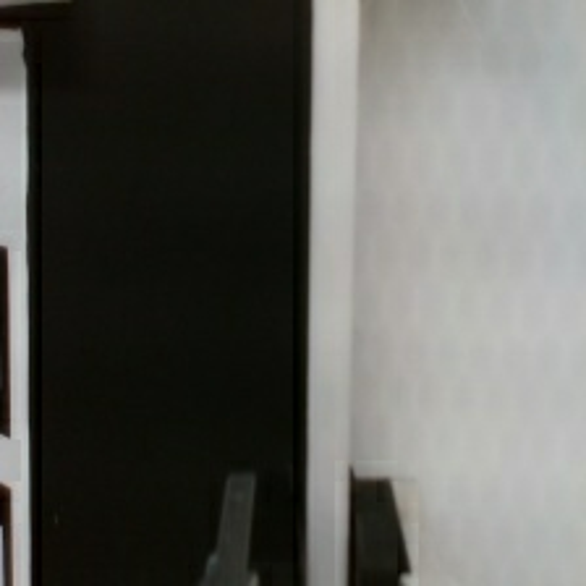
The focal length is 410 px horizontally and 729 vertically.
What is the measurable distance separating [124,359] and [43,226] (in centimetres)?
4.7

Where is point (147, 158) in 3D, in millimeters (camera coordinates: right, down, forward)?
(-56, -27, 155)

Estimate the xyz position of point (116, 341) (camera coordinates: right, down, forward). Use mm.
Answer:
(-72, 12, 165)

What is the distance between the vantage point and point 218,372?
0.508ft

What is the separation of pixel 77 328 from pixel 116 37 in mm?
68

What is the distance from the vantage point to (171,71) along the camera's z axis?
0.150 metres

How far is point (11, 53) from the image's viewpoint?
0.555 feet

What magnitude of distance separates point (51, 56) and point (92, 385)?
0.076 m

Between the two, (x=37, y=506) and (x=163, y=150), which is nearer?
(x=163, y=150)

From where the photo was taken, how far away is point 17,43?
0.168 metres

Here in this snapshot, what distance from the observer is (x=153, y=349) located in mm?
161

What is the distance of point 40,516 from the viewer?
0.184m

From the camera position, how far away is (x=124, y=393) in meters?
0.166

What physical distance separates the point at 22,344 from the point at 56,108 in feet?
0.197

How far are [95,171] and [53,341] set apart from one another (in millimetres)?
46

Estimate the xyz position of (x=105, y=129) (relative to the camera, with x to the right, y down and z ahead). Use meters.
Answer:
(-0.073, -0.034, 0.159)

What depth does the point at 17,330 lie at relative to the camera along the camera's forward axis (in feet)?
0.588

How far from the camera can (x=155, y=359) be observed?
0.161m

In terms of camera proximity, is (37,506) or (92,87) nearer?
(92,87)

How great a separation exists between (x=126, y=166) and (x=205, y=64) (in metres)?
0.039
